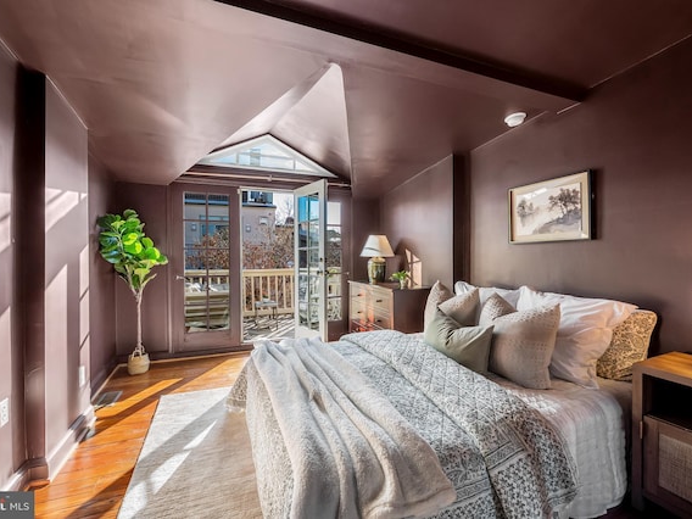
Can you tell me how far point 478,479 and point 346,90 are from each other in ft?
7.78

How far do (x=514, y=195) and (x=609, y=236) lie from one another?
2.61 ft

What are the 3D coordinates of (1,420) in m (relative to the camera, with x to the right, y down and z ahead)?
(-1.71, 0.80, 1.64)

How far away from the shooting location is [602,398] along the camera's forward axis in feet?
5.53

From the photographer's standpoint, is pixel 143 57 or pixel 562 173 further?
pixel 562 173

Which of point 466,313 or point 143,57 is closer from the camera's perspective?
point 143,57

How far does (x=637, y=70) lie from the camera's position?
2.03 metres

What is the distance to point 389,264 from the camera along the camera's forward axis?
446 cm

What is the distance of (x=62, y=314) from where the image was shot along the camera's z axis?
212 cm

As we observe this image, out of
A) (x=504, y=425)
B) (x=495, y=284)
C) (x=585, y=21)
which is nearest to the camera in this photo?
(x=504, y=425)

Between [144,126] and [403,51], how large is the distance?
2023 millimetres

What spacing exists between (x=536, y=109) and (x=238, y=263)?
139 inches

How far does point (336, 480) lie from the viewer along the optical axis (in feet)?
3.50

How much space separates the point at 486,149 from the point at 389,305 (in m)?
1.77

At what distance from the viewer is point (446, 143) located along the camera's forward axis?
3.20 meters

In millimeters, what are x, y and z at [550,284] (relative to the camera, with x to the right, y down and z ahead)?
(1533, 189, 2555)

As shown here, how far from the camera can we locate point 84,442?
7.44ft

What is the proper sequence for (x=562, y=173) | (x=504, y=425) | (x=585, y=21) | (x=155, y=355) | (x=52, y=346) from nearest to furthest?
(x=504, y=425)
(x=585, y=21)
(x=52, y=346)
(x=562, y=173)
(x=155, y=355)

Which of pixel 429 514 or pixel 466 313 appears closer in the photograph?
pixel 429 514

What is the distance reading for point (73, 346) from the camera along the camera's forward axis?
2.31 meters

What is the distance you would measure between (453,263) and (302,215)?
206 centimetres

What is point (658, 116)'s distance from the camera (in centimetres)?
195

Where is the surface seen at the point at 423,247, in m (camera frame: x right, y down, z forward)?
(0.89, -0.13, 3.88)
